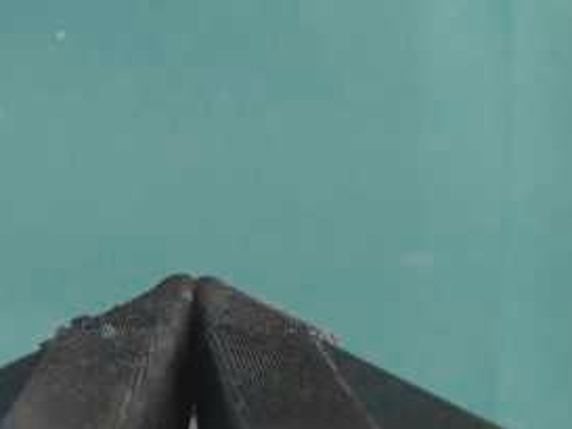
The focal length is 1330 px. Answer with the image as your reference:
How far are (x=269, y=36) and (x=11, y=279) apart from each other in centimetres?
10.9

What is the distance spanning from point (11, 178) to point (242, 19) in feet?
0.279

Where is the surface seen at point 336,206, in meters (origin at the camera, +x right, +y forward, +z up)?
(0.015, 0.412, 0.003)

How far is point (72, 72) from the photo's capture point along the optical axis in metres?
0.398

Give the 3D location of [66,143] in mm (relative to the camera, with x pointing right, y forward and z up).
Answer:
(-67, 403, 22)

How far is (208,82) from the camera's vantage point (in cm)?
40.2

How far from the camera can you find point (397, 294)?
16.51 inches

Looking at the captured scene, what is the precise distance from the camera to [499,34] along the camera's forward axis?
404 millimetres

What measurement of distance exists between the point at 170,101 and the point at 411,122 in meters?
0.073

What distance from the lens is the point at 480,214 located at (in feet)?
1.363

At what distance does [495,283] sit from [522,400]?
0.040 m

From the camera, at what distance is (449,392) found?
0.428 meters

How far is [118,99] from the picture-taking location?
40.1 cm

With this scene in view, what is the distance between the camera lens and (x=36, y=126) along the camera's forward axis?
0.401m

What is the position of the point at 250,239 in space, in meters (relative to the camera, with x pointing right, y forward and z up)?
(-0.011, 0.413, -0.008)

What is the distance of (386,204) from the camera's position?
41.3 centimetres

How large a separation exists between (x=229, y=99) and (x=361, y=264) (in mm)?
66
